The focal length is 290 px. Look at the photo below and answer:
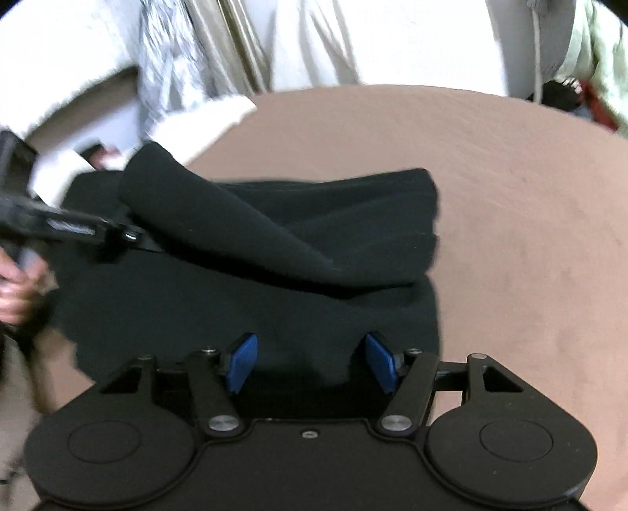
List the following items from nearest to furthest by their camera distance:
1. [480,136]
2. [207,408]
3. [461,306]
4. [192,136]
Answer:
[207,408], [461,306], [480,136], [192,136]

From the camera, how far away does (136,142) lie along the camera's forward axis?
3.675 feet

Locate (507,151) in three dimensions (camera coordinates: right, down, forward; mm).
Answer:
(320, -198, 361)

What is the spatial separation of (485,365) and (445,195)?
0.289 metres

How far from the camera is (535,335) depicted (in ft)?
0.606

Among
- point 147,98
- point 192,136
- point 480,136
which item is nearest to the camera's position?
point 480,136

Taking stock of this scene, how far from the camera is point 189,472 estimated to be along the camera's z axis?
0.139ft

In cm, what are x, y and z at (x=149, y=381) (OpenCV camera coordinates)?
(-4.6, 3.1, 7.2)

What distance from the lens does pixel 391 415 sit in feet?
0.198

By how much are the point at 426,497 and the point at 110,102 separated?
1515mm

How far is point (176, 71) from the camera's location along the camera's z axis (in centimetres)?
103.1

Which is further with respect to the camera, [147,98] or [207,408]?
[147,98]

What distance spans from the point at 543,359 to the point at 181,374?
0.244 meters

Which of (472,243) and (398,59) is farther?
(398,59)

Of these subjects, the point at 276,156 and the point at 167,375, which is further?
the point at 276,156

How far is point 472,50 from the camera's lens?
1.994ft

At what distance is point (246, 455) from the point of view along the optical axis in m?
0.048

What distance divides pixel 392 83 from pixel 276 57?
0.490m

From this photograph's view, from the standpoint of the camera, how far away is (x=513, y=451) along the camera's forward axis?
41 millimetres

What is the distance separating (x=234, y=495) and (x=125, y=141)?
148.6 cm

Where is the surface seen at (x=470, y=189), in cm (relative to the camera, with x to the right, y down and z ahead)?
(20.3, -10.7, 31.8)

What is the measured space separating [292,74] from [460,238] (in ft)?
3.396

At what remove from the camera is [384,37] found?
672 millimetres
